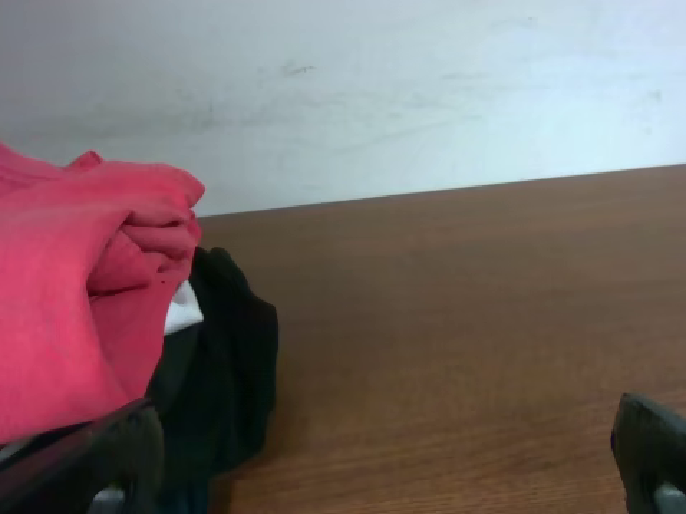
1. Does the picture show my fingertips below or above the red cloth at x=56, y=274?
The fingertips appear below the red cloth at x=56, y=274 in the picture.
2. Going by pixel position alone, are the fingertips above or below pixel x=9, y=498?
The fingertips appear above pixel x=9, y=498 in the photo.
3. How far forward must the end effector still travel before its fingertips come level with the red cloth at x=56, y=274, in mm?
The red cloth at x=56, y=274 is 82 millimeters ahead.
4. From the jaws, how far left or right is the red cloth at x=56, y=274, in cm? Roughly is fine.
Maybe 13 centimeters to the left.
